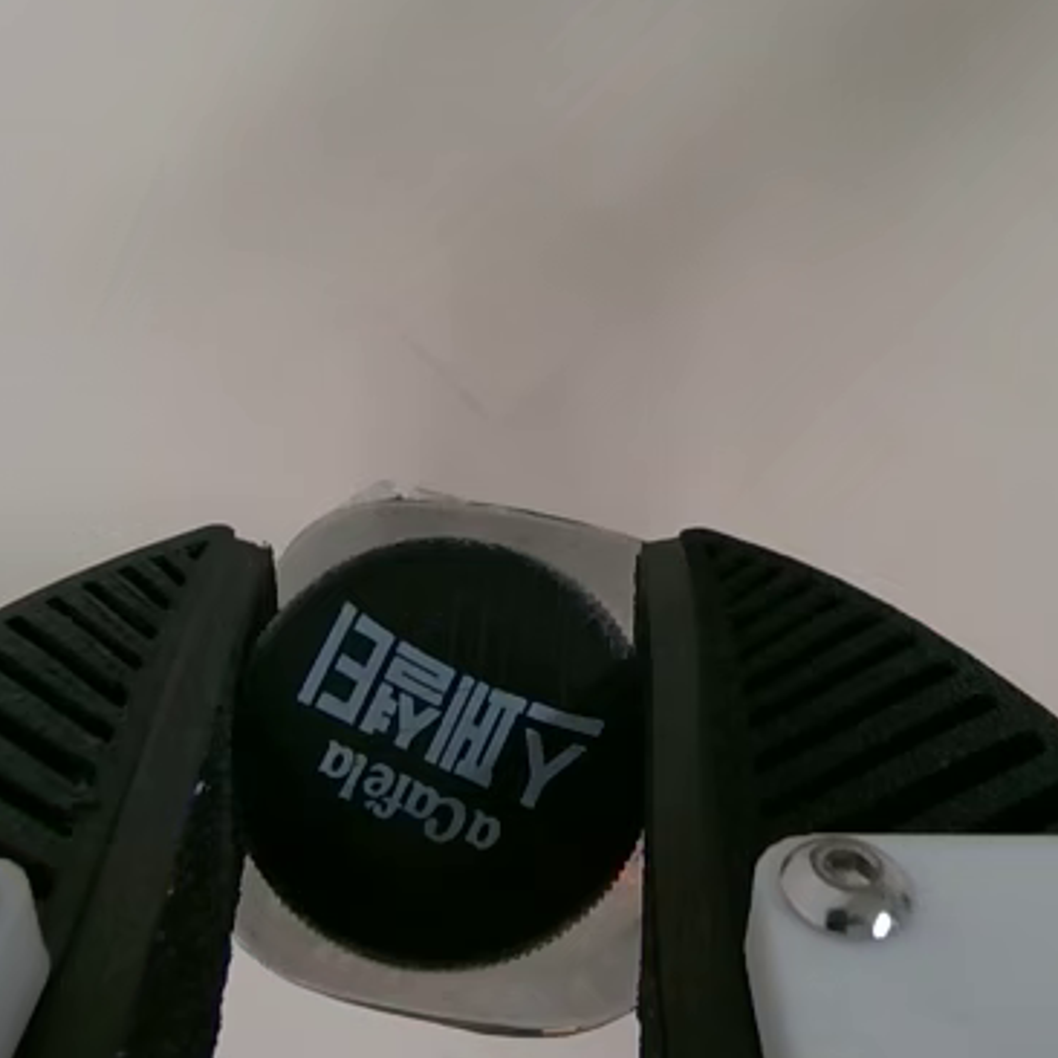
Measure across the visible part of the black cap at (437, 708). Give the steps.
Physical size ≈ 3.8 cm
Endpoints: (437, 542), (437, 964)
Size in pixels = 964 - 542 = 422 px
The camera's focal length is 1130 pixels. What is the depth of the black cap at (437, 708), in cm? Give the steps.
Depth = focal length × physical size / size in pixels = 1130 × 3.8 / 422 = 10.2 cm
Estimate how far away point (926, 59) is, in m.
0.36
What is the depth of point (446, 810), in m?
0.10
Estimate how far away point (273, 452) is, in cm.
31.2
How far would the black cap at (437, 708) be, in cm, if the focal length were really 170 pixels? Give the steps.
Depth = focal length × physical size / size in pixels = 170 × 3.8 / 422 = 1.5 cm
